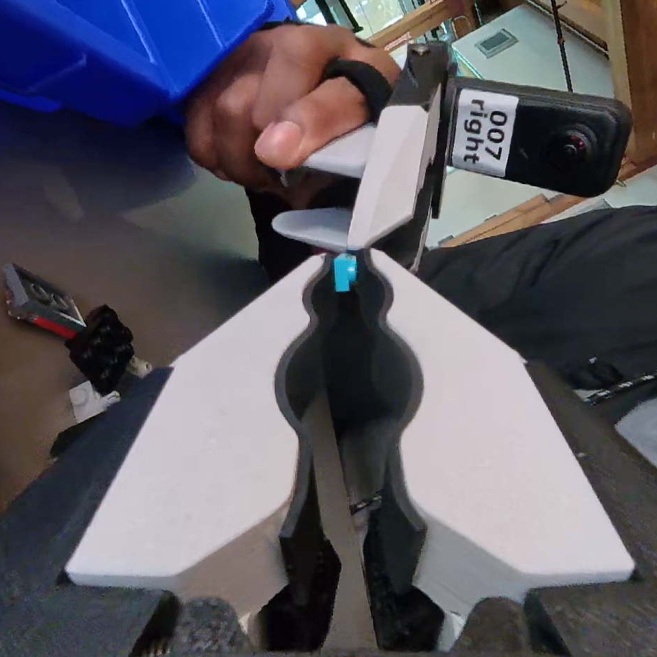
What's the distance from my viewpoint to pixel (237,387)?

About 9.2 cm.

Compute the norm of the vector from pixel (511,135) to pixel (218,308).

About 17.8 cm.

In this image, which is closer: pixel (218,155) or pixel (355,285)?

Pixel (355,285).

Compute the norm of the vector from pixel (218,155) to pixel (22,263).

About 10.4 cm.

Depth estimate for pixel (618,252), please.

About 38.7 cm.

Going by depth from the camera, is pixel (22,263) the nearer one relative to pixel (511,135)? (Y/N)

Y.

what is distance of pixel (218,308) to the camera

About 31.8 cm.

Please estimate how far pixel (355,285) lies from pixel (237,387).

About 5.8 cm.

